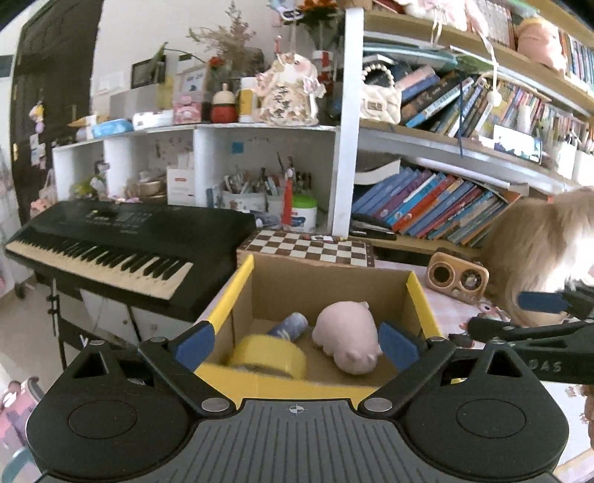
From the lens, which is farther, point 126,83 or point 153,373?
point 126,83

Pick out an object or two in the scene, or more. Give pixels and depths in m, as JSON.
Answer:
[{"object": "cardboard box", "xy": [327, 282], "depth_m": 0.399}]

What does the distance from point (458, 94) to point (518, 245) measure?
38.9cm

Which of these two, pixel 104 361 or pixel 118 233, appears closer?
pixel 104 361

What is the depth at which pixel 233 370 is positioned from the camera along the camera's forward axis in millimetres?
204

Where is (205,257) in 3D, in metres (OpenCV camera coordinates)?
(-0.198, 0.002, 0.569)

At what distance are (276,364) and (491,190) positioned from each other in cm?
72.9

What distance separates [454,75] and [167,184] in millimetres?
905

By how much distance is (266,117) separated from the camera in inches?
22.69

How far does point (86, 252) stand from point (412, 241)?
0.867 meters

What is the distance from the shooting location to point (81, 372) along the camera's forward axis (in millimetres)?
62

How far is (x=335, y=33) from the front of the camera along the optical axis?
59.9 cm

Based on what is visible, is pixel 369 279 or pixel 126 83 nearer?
pixel 369 279

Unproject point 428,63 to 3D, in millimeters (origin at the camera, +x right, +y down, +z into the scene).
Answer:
(316, -467, 495)

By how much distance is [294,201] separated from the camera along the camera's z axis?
0.742 metres

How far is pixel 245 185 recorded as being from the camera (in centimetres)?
81.8

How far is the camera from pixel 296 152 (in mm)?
877

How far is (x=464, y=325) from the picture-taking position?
1.459 ft
